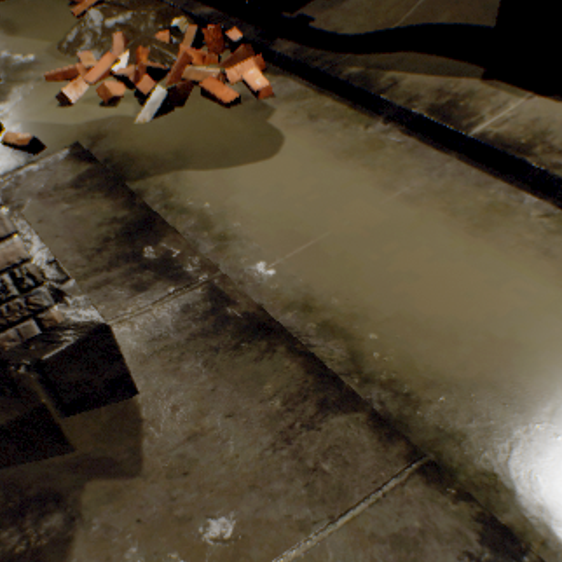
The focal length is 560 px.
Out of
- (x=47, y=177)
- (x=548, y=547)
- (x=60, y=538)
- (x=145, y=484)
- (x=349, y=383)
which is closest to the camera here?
(x=60, y=538)

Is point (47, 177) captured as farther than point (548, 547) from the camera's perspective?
Yes

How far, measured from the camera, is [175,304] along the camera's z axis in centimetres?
245

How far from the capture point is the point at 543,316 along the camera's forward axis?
8.05 ft

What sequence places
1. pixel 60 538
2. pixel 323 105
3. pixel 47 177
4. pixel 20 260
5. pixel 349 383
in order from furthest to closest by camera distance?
pixel 323 105
pixel 47 177
pixel 349 383
pixel 20 260
pixel 60 538

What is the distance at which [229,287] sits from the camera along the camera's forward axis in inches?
99.7

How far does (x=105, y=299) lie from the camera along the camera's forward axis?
96.8 inches

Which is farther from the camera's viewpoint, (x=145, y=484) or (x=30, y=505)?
(x=145, y=484)

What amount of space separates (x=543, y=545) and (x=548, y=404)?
1.77 ft

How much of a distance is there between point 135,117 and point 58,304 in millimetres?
2551

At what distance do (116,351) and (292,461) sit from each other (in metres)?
0.71

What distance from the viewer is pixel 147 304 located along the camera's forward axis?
2450 millimetres

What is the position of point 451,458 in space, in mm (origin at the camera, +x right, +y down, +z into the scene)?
(604, 646, 1983)

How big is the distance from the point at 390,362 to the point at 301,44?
2.93 metres

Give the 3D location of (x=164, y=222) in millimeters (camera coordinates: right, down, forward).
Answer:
(-614, -285, 2929)

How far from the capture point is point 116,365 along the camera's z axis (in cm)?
188

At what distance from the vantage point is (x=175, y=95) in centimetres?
409

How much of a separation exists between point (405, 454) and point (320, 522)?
1.28 ft

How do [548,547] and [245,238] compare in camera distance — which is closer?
[548,547]

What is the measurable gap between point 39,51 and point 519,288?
459 cm

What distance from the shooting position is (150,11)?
528 centimetres

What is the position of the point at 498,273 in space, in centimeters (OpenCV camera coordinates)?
(99, -2, 267)

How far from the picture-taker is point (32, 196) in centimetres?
314
